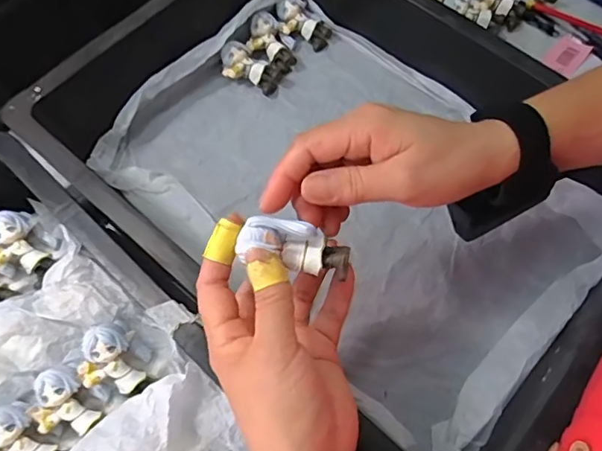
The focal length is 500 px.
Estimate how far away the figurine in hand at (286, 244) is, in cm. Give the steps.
Edge pixels: (237, 235), (349, 256)
Actual span ≈ 6.2 cm
Span in the image = √((349 − 237)² + (256 − 235)²) = 114 px
Depth = focal length × actual span ÷ span in the image = 500 × 6.2 ÷ 114 = 27.2 cm
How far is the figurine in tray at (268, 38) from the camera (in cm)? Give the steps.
Edge pixels: (255, 13), (286, 73)
Actual span ≈ 6.7 cm
Span in the image = √((286 − 255)² + (73 − 13)²) = 68 px
Depth = focal length × actual span ÷ span in the image = 500 × 6.7 ÷ 68 = 49.3 cm
